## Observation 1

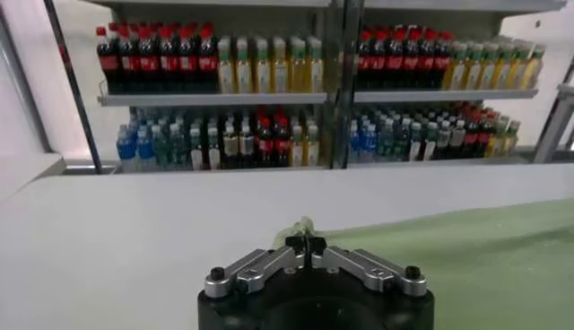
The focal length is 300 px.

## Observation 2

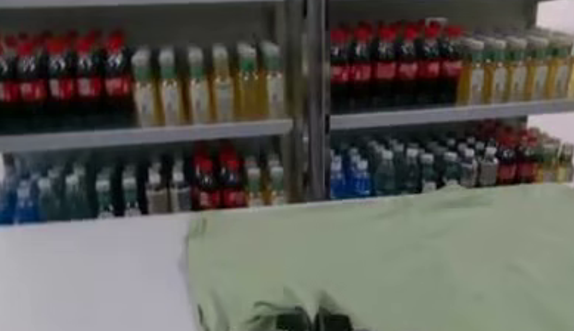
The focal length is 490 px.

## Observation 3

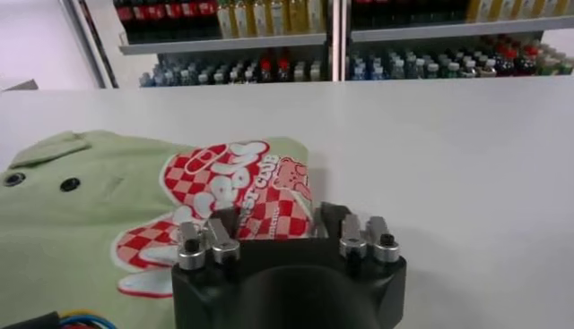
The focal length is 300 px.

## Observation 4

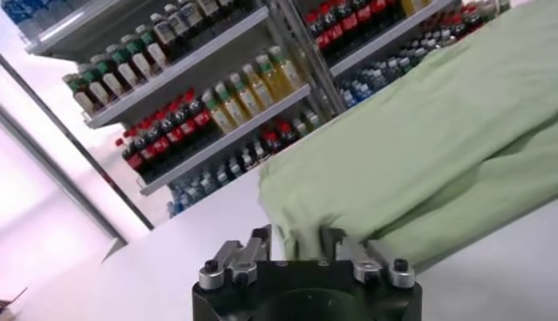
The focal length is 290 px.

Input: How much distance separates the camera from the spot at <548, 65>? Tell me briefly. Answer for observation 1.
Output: The spot at <548, 65> sits 1.322m from the camera.
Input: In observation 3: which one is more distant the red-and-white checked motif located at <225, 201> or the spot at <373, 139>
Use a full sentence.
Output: Of the red-and-white checked motif located at <225, 201> and the spot at <373, 139>, the one sitting further away is the spot at <373, 139>.
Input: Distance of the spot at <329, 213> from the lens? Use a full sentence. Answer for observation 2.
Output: The estimated depth of the spot at <329, 213> from the camera is 0.579m.
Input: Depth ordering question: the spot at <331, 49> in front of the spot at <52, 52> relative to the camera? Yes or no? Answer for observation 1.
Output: Yes
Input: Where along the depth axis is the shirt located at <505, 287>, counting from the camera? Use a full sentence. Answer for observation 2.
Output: In camera coordinates, the shirt located at <505, 287> has a depth of 0.406m.
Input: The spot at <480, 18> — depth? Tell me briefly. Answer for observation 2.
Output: The camera is separated from the spot at <480, 18> by 1.798m.
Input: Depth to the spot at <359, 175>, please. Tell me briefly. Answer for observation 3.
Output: The spot at <359, 175> is at a depth of 0.272m.
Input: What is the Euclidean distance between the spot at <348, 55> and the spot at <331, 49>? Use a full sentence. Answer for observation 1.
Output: The distance of the spot at <348, 55> from the spot at <331, 49> is about 0.101m.
